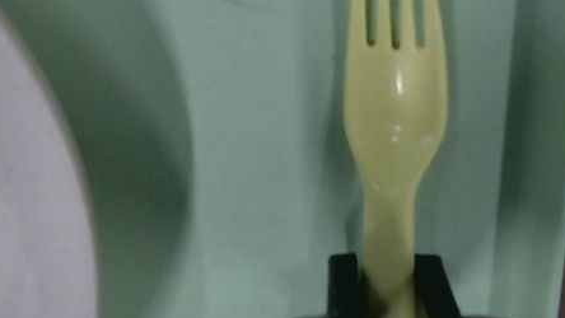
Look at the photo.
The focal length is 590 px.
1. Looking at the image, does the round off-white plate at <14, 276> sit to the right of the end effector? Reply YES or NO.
NO.
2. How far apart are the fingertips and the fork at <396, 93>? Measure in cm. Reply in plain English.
The straight-line distance between the gripper tips and the fork at <396, 93> is 5.9 cm.
